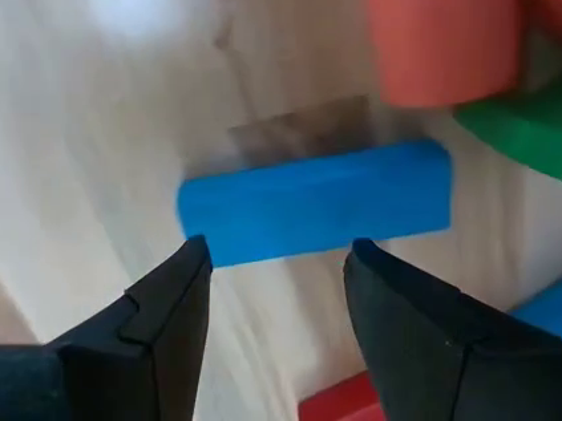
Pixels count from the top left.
Along its longest axis, the blue bar block at pixel [298, 207] measures 74 mm.
The blue bar block at pixel [298, 207] has a width of 27 mm.
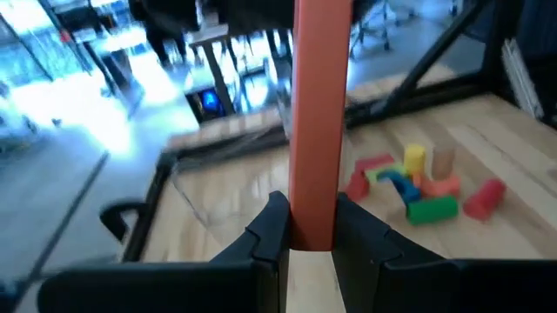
The red cylinder at pixel [482, 203] has a width of 32 mm.
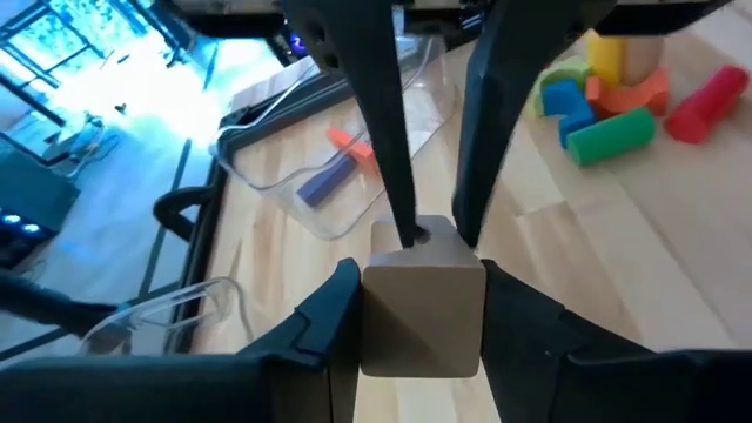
The green cylinder at pixel [623, 134] has a width of 29 mm.
